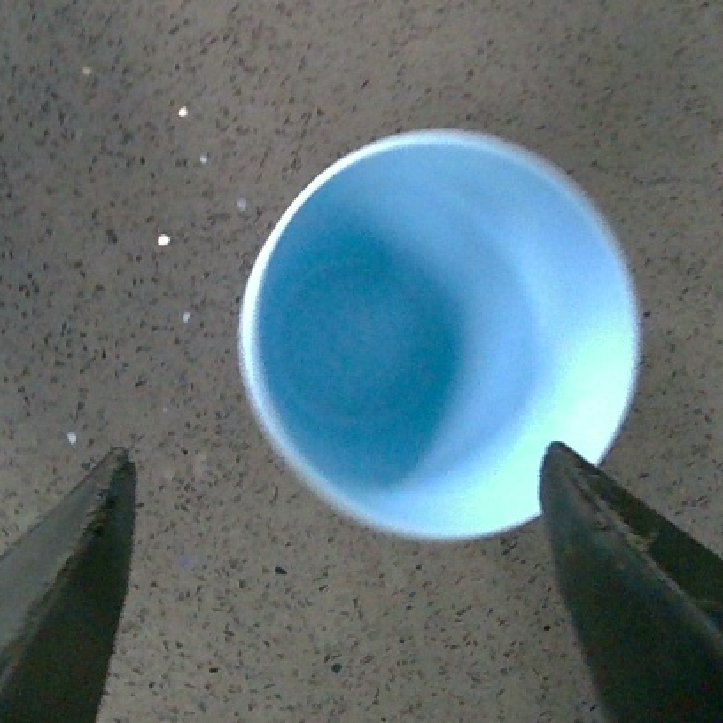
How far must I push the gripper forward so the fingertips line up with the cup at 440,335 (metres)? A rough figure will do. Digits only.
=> 0.12
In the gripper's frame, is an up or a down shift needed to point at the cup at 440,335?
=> down
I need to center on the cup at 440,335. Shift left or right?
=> right
